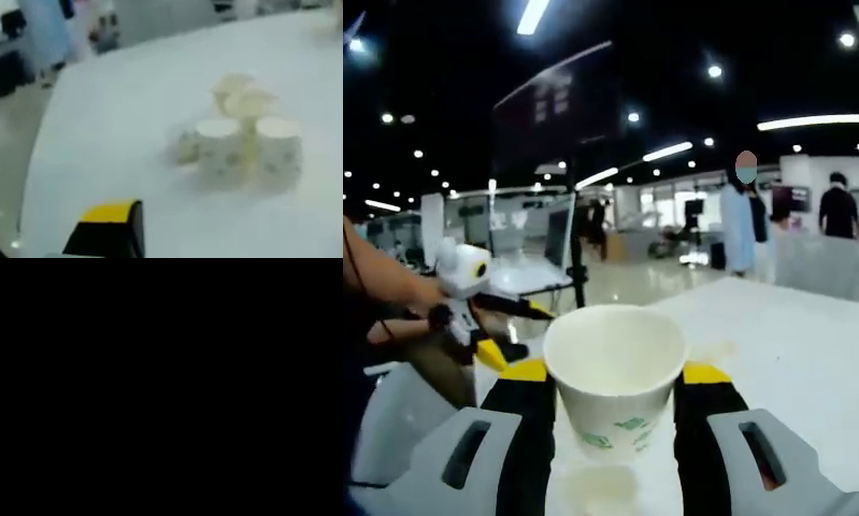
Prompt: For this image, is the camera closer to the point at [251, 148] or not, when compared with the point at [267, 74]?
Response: Yes

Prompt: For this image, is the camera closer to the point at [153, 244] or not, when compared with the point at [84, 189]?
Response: Yes

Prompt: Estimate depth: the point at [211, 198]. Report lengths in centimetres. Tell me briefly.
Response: From the viewpoint of this photo, the point at [211, 198] is 33.0 cm away.

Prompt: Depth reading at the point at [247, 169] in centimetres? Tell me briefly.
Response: The point at [247, 169] has a depth from the camera of 33.1 cm.

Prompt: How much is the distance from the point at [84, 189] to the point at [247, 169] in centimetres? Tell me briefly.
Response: Straight-line distance, the point at [84, 189] to the point at [247, 169]: 25.8 cm.

